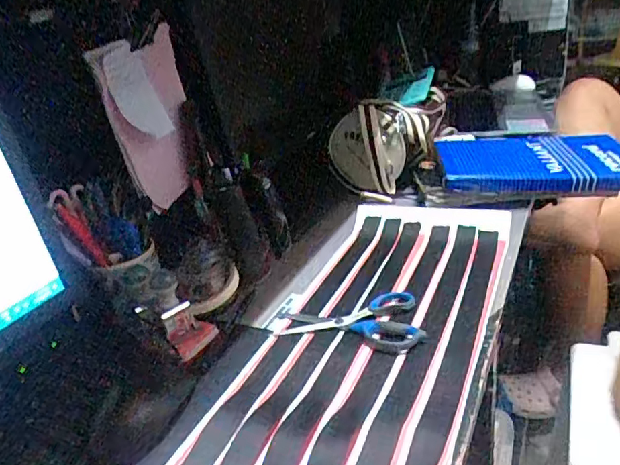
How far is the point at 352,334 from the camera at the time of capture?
53.4 centimetres

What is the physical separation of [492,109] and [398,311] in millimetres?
1094

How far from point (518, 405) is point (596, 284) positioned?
308 millimetres

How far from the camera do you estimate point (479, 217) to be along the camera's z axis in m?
0.69

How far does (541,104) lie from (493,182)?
63.7 cm

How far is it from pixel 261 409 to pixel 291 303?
155mm

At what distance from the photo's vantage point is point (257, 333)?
57.5 centimetres

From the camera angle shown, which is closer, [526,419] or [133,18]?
[133,18]

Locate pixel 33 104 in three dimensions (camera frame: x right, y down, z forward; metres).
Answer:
(-0.288, -0.133, 0.544)

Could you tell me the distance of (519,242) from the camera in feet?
2.25

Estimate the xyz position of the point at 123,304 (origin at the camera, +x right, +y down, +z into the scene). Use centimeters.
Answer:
(-19.9, 7.7, 55.6)

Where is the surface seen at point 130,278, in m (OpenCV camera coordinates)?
(-0.193, 0.049, 0.562)

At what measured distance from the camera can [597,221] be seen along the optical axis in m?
0.99

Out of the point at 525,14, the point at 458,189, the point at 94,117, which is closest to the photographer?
the point at 94,117

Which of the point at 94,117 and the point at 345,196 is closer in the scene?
the point at 94,117

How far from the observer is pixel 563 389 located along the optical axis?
3.670 feet

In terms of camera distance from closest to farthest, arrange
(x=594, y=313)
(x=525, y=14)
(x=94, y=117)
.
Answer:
(x=94, y=117), (x=594, y=313), (x=525, y=14)

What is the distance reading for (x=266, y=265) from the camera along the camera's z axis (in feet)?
2.12

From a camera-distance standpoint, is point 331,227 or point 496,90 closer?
point 331,227

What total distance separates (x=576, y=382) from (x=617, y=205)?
0.34 metres

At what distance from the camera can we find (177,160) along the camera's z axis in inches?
23.94

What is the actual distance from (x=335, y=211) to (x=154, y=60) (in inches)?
14.20

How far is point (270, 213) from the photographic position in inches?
25.92
